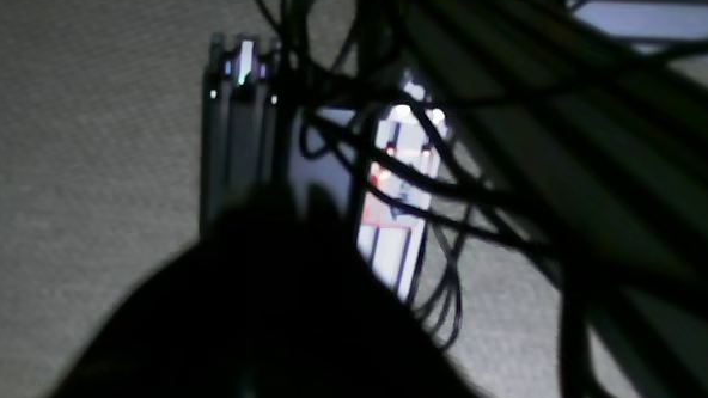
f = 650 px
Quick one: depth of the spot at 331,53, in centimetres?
55.6cm
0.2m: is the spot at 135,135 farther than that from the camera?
Yes
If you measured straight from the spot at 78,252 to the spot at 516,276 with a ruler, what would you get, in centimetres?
45.3cm
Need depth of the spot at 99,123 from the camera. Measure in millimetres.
575mm
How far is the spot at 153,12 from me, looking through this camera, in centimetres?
54.2cm
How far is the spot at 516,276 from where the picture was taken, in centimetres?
70.1cm
